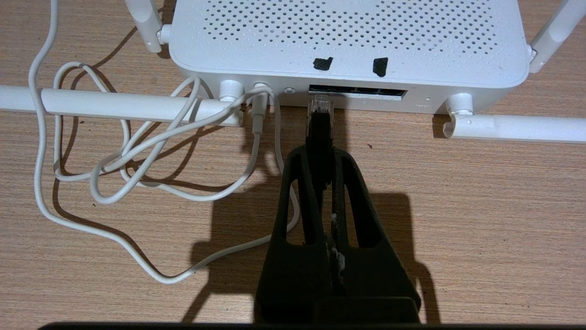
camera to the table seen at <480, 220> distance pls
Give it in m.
Looking through the camera, the table seen at <480, 220> is about 0.18 metres away.
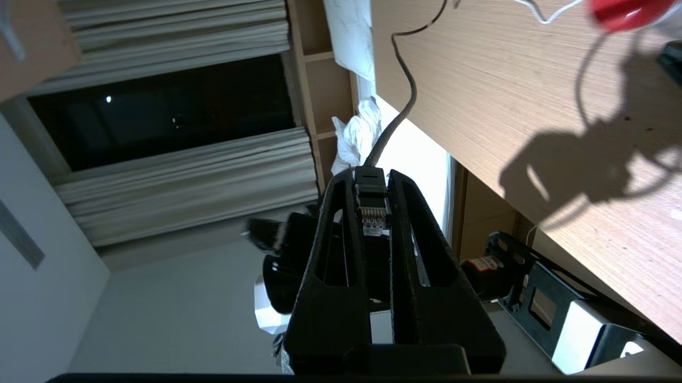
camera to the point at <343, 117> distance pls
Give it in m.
Looking through the camera, the point at <343, 117> is about 2.50 metres away.
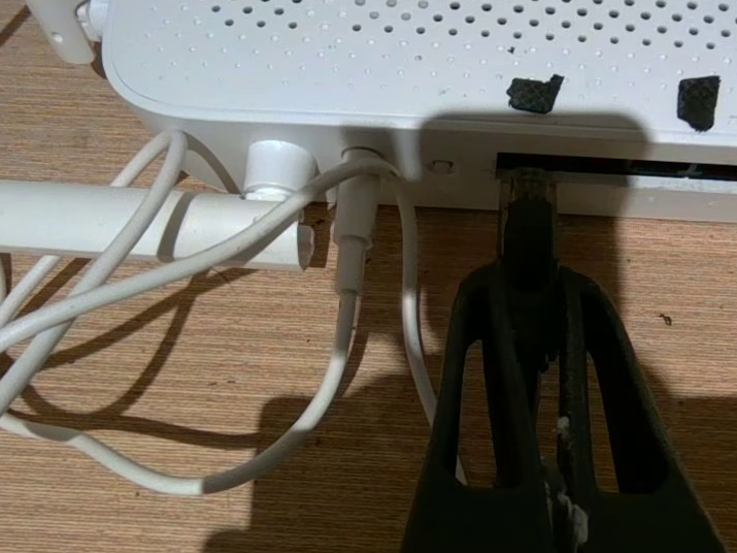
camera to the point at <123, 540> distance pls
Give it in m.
Looking through the camera, the point at <123, 540> is about 0.15 metres away.
